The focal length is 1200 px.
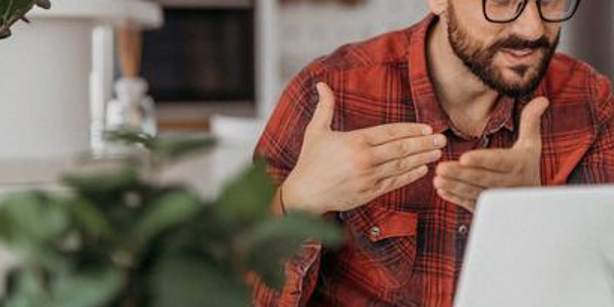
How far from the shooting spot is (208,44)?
5.82m

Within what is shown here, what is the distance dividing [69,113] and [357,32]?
3988 mm

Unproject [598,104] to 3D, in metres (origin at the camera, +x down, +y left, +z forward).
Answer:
(-0.08, -0.45, 1.87)

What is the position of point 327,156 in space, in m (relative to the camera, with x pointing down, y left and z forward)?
(0.00, -0.02, 1.46)

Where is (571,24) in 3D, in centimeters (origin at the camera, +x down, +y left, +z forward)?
(-71, -147, 664)

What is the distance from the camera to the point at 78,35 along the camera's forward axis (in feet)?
7.68

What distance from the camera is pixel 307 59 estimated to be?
6.11 meters

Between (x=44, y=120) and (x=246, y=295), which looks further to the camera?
(x=44, y=120)

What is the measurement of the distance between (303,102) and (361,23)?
14.7ft

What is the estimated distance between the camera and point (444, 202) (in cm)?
176

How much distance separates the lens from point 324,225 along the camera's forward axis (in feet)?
2.10

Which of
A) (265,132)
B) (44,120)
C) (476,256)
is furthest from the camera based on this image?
(44,120)

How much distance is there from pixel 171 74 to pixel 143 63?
146 millimetres

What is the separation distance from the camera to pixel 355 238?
5.66 ft

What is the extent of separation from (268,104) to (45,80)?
359cm

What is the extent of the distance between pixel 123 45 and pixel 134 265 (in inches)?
149

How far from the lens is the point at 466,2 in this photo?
5.64 feet

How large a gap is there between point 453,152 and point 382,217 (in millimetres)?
154

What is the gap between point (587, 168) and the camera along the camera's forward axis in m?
1.83

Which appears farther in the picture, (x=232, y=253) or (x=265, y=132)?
(x=265, y=132)

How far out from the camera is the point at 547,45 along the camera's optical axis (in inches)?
66.1

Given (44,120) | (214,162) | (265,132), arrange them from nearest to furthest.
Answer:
(265,132), (44,120), (214,162)

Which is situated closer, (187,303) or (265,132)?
(187,303)
